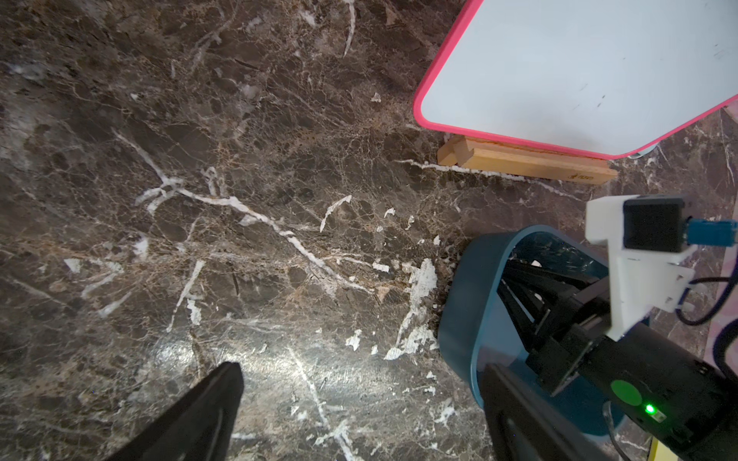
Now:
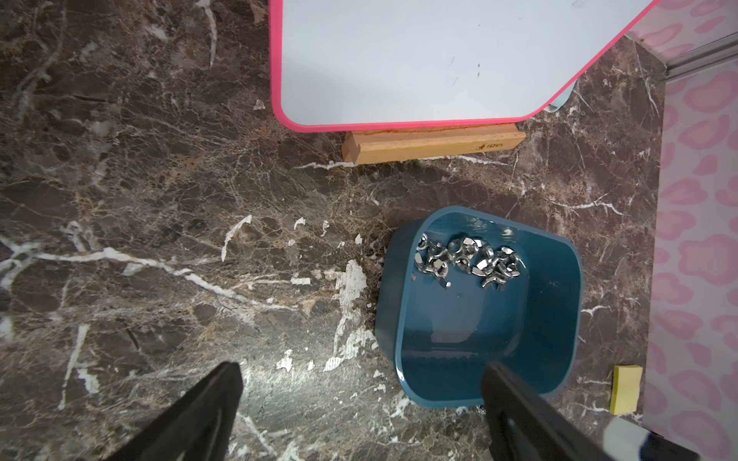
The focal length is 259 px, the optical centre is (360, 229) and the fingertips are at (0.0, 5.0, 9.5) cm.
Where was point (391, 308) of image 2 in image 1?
[459, 313]
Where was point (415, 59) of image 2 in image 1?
[553, 79]
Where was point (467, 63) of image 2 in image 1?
[596, 92]
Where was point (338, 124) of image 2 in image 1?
[459, 127]
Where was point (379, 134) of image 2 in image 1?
[488, 144]
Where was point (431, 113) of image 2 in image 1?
[541, 134]
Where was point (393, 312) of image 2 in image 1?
[461, 318]
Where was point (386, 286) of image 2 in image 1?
[454, 291]
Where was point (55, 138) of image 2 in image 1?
[214, 92]
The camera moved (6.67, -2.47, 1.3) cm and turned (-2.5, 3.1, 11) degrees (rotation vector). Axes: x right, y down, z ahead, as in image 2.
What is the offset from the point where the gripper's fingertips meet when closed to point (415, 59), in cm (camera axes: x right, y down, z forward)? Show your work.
Same point in image 1: (553, 79)
Lens distortion: small
Without the rotation = (553, 79) rotated by (2.5, -3.1, -11) degrees = (505, 36)
Disparity in x = 505 - 415 = 90 px
Pixels from centre = 505 - 360 = 145 px
Depth = (focal length * move right - pixels from centre * move ahead) / disparity = (259 * 6.67 - 145 * 1.3) / 90 = (1727.53 - 188.5) / 90 = 1539.03 / 90 = 17.1 cm
Right of the camera ≈ 3.6 cm
Down from the camera ≈ -10.6 cm
Offset = (right, down, depth) - fingertips = (3.6, -10.6, 17.1) - (0.0, 5.0, 9.5) = (3.6, -15.6, 7.6) cm
Between the fingers? no
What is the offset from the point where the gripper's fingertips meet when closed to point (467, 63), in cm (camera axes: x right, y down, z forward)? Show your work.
Same point in image 1: (596, 92)
Lens distortion: small
Without the rotation = (596, 92) rotated by (2.5, -3.1, -11) degrees = (547, 43)
Disparity in x = 547 - 467 = 80 px
Pixels from centre = 547 - 360 = 187 px
Depth = (focal length * move right - pixels from centre * move ahead) / disparity = (259 * 6.67 - 187 * 1.3) / 80 = (1727.53 - 243.1) / 80 = 1484.43 / 80 = 18.6 cm
Right of the camera ≈ 7.7 cm
Down from the camera ≈ -11.3 cm
Offset = (right, down, depth) - fingertips = (7.7, -11.3, 18.6) - (0.0, 5.0, 9.5) = (7.7, -16.3, 9.1) cm
Between the fingers? no
